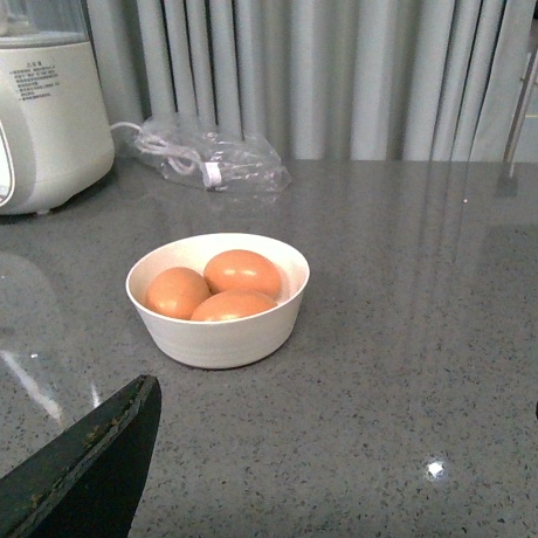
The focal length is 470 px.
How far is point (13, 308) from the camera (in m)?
0.355
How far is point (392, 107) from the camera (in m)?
0.701
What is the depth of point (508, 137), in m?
0.745
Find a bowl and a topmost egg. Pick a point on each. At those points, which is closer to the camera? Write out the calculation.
Bowl: pixel (215, 339), depth ~ 27.0 cm
Topmost egg: pixel (242, 273), depth ~ 32.9 cm
Depths: 27.0 < 32.9
Answer: bowl
